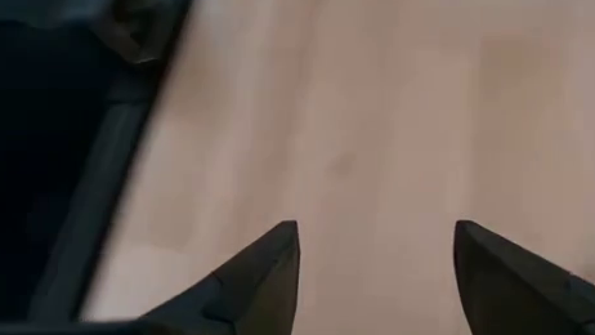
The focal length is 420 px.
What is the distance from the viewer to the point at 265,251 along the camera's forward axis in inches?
3.39

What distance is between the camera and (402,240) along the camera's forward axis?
0.633 feet

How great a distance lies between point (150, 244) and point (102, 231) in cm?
3.0

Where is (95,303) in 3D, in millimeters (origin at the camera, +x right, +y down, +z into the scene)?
(-105, 71, 228)

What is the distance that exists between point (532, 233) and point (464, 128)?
60mm

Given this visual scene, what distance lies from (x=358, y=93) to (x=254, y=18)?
0.304 feet

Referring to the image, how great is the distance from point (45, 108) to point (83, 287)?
0.427 ft

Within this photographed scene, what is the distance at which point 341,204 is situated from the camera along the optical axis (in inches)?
8.21

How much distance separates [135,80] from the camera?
0.875ft

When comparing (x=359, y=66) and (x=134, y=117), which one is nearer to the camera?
(x=359, y=66)

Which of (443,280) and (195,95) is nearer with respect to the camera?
(443,280)

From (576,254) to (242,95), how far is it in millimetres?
190

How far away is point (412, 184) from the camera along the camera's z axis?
0.202 metres

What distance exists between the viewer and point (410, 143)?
0.691 ft

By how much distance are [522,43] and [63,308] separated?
0.914 ft

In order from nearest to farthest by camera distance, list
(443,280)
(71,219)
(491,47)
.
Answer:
(443,280), (491,47), (71,219)

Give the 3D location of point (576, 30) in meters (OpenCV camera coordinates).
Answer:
(0.145, -0.072, 0.207)

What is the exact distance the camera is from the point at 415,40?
0.233 meters

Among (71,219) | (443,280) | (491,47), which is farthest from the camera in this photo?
(71,219)

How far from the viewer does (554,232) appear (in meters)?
0.174

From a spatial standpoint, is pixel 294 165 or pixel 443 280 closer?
pixel 443 280

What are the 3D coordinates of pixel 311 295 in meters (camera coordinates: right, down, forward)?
(0.007, 0.060, 0.196)

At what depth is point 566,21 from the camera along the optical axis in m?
0.211
